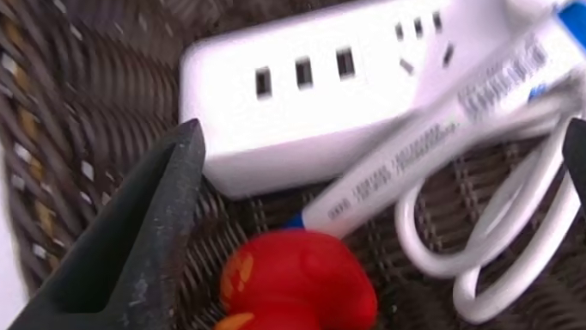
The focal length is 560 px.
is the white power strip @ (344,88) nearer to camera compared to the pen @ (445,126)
No.

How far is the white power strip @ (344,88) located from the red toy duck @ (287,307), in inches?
3

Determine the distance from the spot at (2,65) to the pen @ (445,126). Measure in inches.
5

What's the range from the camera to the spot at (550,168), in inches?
6

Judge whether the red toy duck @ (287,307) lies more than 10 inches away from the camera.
No.

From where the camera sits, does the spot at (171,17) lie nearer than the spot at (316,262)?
No.

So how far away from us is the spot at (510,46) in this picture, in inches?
6

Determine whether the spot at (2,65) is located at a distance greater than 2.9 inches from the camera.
Yes.

